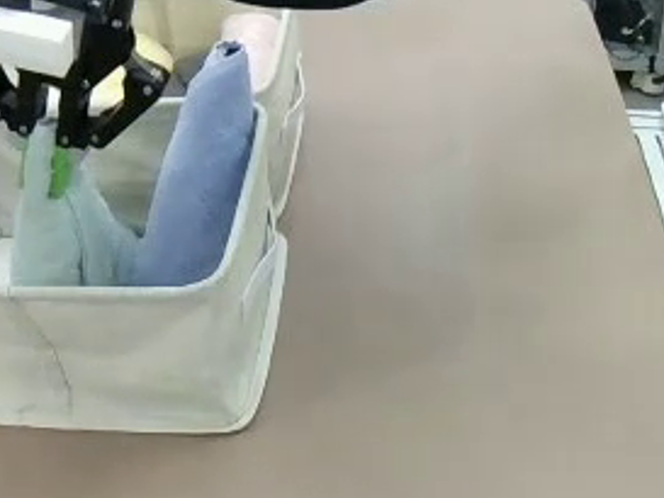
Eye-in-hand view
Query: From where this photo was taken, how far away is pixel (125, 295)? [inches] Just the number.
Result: 20.2
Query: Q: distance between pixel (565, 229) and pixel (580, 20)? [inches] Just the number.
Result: 16.5
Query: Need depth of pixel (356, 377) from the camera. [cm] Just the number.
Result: 63.7
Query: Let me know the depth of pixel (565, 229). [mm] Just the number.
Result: 754
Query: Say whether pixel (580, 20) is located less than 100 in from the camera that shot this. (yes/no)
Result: Yes.
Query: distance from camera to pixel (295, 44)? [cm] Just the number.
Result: 80.8
